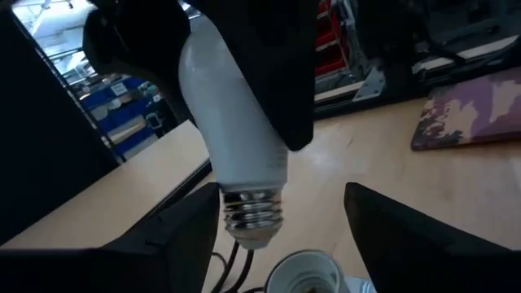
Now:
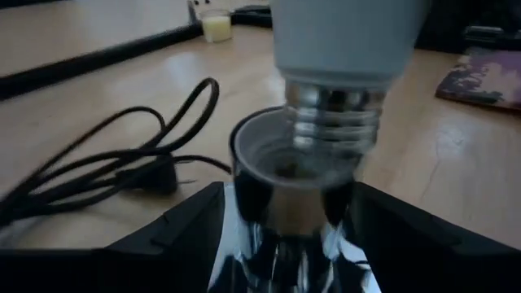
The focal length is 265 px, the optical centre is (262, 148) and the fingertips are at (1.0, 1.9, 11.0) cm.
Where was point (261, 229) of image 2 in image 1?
out of view
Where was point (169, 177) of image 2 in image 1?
out of view
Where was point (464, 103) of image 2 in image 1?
[438, 149]
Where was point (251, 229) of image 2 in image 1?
out of view
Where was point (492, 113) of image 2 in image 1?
[464, 149]
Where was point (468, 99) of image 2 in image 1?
[438, 145]
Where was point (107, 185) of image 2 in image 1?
out of view
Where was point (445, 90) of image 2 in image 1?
[416, 144]
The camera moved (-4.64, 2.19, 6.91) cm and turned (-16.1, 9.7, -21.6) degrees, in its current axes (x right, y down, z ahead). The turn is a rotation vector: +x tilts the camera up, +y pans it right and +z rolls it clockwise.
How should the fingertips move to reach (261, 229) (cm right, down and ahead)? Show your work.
Match in image 1: out of view, so can't triangulate
Estimated depth ≈ 9.0 cm
Right of the camera = (x - centre x) * depth / focal length = (261 - 262) * 9.0 / 265 = 0.0 cm
Down from the camera = (y - centre y) * depth / focal length = (229 - 148) * 9.0 / 265 = 2.8 cm
Offset = (right, down, depth) - fingertips = (0.0, 2.8, 9.0) - (1.0, 1.9, 11.0) = (-1.0, 0.9, -2.0) cm
Would the fingertips close on that exact spot? yes
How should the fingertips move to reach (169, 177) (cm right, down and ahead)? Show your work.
Match in image 1: out of view, so can't triangulate
Estimated depth ≈ 17.5 cm
Right of the camera = (x - centre x) * depth / focal length = (169 - 262) * 17.5 / 265 = -6.1 cm
Down from the camera = (y - centre y) * depth / focal length = (177 - 148) * 17.5 / 265 = 1.9 cm
Offset = (right, down, depth) - fingertips = (-6.1, 1.9, 17.5) - (1.0, 1.9, 11.0) = (-7.1, 0.0, 6.5) cm
Would the fingertips close on that exact spot? no
